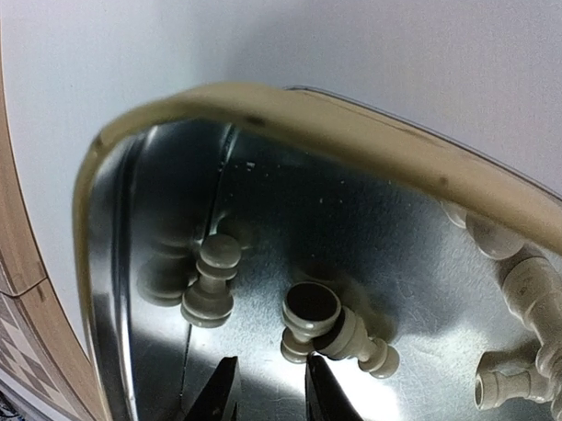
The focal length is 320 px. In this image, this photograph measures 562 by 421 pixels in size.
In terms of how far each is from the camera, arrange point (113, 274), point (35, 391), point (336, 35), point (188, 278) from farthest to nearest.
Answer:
point (35, 391) > point (188, 278) > point (336, 35) > point (113, 274)

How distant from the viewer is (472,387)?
0.315 feet

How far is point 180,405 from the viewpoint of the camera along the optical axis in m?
0.14

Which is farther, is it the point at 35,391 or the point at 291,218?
the point at 35,391

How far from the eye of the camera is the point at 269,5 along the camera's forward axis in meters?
0.07

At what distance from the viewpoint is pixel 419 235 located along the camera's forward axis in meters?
0.08

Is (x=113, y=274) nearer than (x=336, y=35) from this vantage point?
Yes

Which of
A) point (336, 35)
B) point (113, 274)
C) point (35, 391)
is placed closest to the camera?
point (113, 274)

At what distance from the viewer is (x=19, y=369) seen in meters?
0.18

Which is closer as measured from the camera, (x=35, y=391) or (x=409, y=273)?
(x=409, y=273)

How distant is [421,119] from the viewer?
0.238 feet

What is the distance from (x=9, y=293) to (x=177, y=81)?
14.5 centimetres

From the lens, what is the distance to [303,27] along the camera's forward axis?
0.07 metres

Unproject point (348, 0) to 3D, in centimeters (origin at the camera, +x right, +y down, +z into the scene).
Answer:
(1.7, -5.2, 6.6)

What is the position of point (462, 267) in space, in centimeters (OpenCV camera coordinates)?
(5.3, 1.6, 8.1)

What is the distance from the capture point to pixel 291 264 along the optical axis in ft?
0.31

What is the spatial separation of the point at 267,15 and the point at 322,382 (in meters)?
0.10

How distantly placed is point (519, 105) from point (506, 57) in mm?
13

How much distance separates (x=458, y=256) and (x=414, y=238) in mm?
15

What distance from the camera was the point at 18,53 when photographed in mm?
95

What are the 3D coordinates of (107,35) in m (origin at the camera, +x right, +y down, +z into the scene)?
(-0.058, -0.059, 0.084)

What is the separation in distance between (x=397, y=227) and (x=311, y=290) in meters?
0.03

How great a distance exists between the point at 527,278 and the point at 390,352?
4.9 cm
